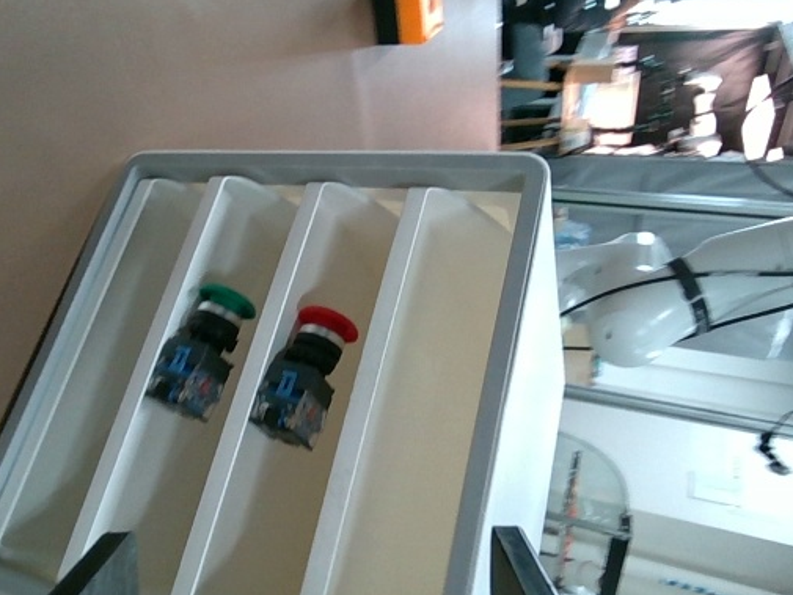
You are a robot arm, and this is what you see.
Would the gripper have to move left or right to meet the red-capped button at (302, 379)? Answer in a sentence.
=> The side of the gripper that the red-capped button at (302, 379) is on is the left.
